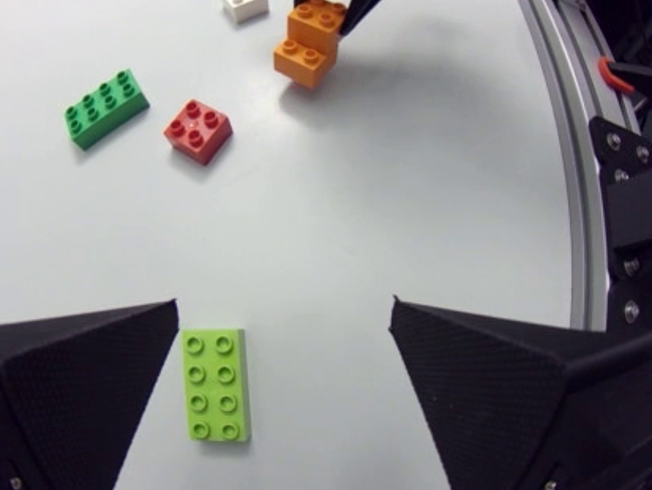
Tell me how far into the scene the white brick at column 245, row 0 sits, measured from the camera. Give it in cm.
23.4 centimetres.
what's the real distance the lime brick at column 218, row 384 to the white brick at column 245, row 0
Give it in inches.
10.9 inches.
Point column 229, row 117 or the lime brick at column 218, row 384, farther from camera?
Point column 229, row 117.
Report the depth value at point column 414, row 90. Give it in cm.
24.1 centimetres.
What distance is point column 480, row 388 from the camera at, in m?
0.070 metres.
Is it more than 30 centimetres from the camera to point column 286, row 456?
No.
